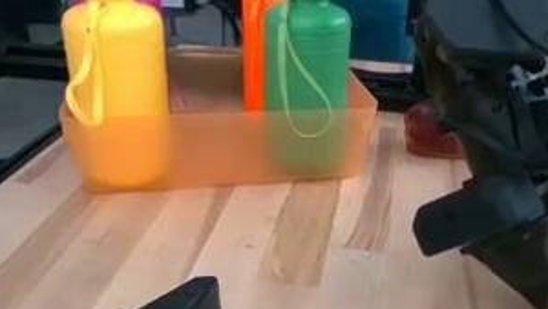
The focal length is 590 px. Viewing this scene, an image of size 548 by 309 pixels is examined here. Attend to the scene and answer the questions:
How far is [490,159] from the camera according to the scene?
1.046 feet

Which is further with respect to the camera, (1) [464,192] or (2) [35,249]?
(2) [35,249]

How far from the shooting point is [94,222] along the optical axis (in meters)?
0.46

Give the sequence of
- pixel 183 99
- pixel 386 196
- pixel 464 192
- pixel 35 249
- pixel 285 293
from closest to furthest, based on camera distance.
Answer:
1. pixel 464 192
2. pixel 285 293
3. pixel 35 249
4. pixel 386 196
5. pixel 183 99

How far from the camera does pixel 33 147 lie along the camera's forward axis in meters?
0.58

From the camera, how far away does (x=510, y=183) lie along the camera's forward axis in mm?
297

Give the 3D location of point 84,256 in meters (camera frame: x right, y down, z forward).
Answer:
(-0.127, 0.070, 0.417)

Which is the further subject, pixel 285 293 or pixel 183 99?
pixel 183 99

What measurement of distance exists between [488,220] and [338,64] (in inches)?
9.63

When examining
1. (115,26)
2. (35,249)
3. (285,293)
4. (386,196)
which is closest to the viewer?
(285,293)

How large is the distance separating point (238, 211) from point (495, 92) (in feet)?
0.75

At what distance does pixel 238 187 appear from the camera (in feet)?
1.67

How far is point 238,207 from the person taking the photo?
48.0 cm

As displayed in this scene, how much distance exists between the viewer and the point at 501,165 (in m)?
0.31

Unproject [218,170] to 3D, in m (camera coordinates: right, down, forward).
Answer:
(-0.044, 0.014, 0.501)

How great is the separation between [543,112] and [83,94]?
0.33 meters

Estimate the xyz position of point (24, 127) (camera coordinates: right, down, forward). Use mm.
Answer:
(-1115, -116, 2843)

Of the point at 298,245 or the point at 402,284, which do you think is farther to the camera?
the point at 298,245

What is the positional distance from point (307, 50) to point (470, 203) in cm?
23.3

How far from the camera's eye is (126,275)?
1.310ft

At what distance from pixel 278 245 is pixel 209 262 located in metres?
0.05

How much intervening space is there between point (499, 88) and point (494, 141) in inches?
1.27

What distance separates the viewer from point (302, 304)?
1.214 ft
